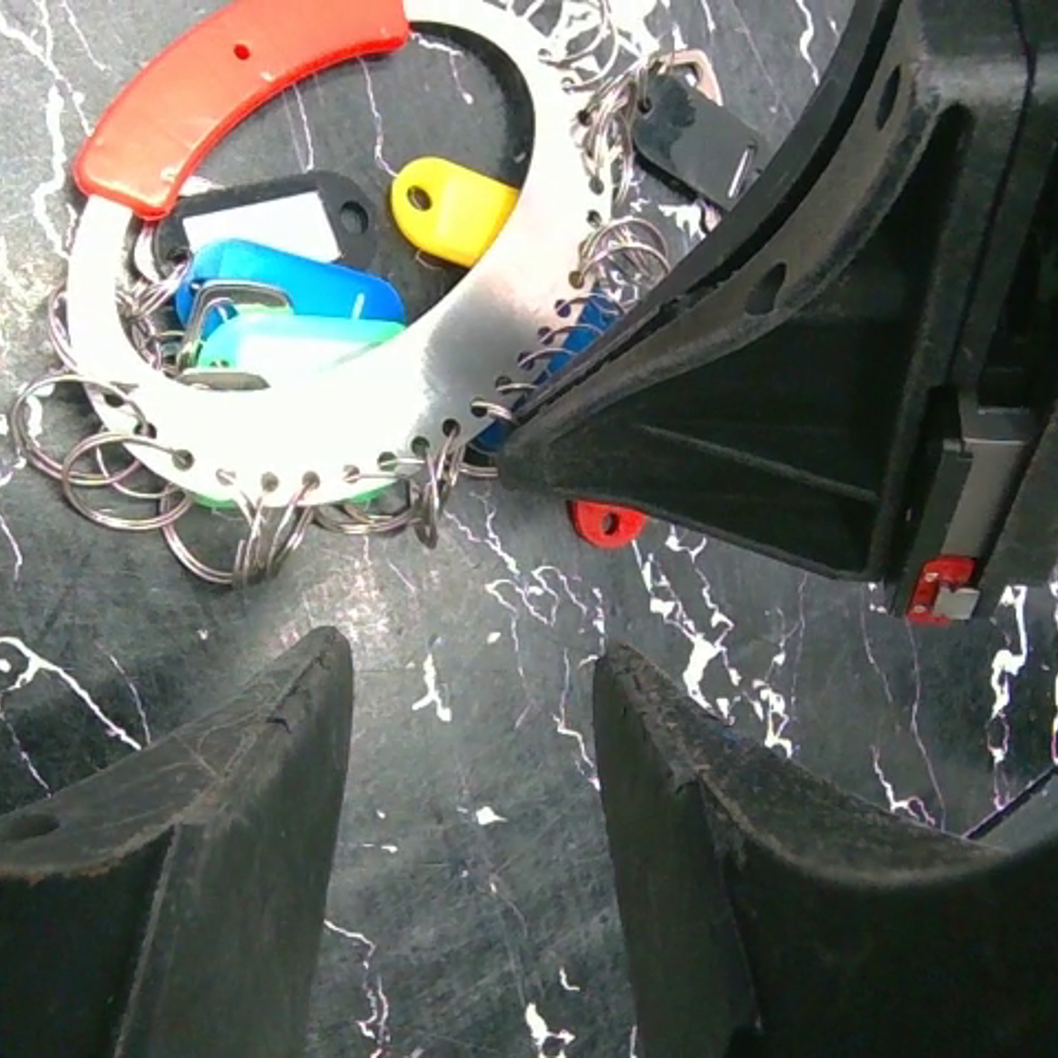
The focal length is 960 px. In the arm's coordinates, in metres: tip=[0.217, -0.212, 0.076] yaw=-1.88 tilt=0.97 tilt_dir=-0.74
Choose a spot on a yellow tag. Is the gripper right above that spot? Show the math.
Yellow tag: pixel (450, 208)
Going straight down, the gripper lands at: (319, 612)
Gap right in the picture ≈ 0.025 m
Gap up in the picture ≈ 0.087 m
Picture right, in the arm's axes = (cos(yaw), sin(yaw)) = (cos(-1.88), sin(-1.88)) = (-0.304, -0.953)
Picture up, in the arm's axes = (-sin(yaw), cos(yaw)) = (0.953, -0.304)
Move = gap right × picture right + gap up × picture up = 0.025 × (-0.304, -0.953) + 0.087 × (0.953, -0.304) = (0.075, -0.050) m
Goal = tip + move = (0.217, -0.212) + (0.075, -0.050) = (0.292, -0.262) m
Distance to move = √(0.075² + (-0.050)²) = 0.090 m
Lined up (within 0.02 m)? 0.090 ≥ 0.02, so no
